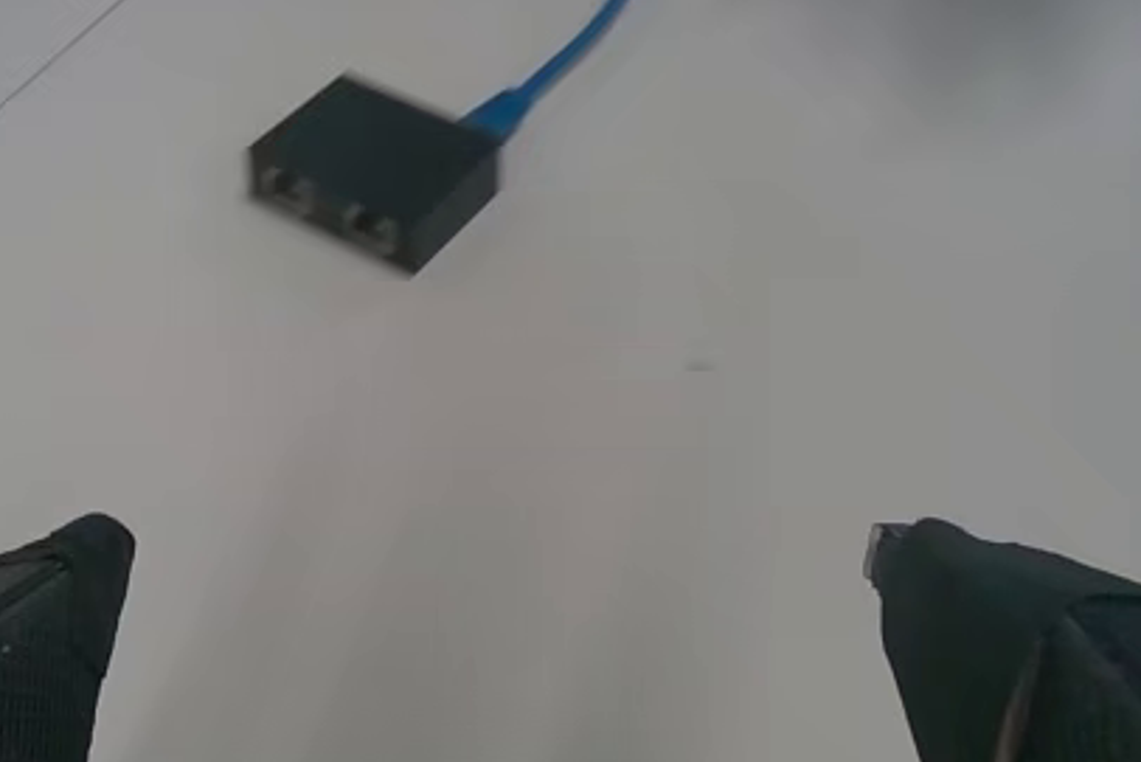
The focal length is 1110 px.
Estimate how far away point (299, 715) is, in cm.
20.4
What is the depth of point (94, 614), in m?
0.09
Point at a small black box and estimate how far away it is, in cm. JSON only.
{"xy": [369, 167], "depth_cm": 28.9}
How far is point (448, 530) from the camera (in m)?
0.24
